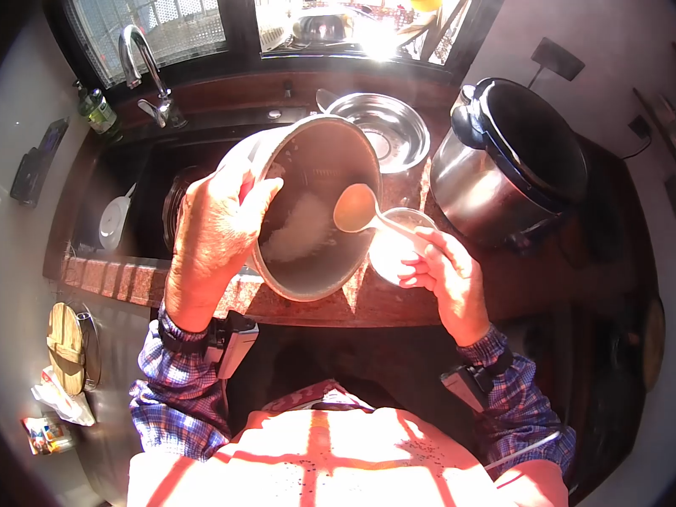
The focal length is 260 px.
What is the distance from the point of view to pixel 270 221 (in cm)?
43.8

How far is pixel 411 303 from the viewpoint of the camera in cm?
47.2

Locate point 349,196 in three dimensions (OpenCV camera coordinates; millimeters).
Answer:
(17, -86, 390)

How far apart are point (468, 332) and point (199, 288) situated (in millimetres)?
269

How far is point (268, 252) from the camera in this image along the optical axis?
1.432ft

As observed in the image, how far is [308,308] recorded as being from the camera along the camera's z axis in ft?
1.495

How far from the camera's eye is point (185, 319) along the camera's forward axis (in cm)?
18.2

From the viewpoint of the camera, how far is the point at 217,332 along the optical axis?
0.208m

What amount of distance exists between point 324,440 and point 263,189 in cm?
25.6

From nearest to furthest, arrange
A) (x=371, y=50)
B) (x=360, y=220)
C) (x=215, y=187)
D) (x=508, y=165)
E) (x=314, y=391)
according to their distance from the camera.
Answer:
(x=215, y=187) → (x=508, y=165) → (x=360, y=220) → (x=314, y=391) → (x=371, y=50)

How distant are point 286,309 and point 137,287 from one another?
355 mm

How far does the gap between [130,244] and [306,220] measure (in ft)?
1.623

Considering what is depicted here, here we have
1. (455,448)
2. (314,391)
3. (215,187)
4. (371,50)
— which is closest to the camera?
(215,187)

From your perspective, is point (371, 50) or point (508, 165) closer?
point (508, 165)

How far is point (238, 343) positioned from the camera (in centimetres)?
21.5

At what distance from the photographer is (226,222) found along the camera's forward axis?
0.181 meters

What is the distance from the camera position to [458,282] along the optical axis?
0.267m

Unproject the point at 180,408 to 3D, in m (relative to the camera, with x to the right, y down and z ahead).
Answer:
(-0.171, 0.167, 0.204)

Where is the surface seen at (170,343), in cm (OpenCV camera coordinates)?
(-14.8, 8.0, 18.4)

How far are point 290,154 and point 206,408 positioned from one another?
40.2cm

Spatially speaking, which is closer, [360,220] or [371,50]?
[360,220]

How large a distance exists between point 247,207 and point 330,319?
0.968 feet
